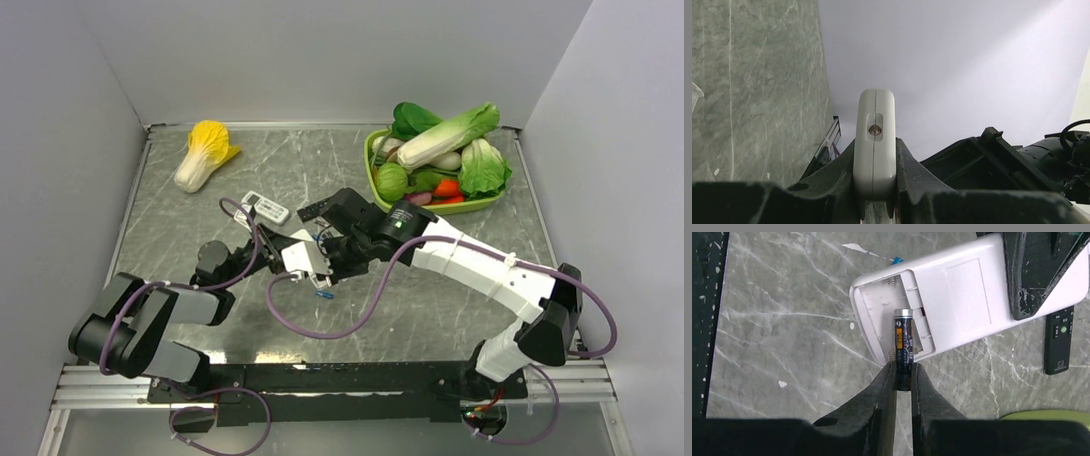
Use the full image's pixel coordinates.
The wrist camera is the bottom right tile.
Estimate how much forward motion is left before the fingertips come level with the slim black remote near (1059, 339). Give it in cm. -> Estimated 17 cm.
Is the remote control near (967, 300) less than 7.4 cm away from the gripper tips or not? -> Yes.
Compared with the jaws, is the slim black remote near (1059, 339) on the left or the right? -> Easy: right.
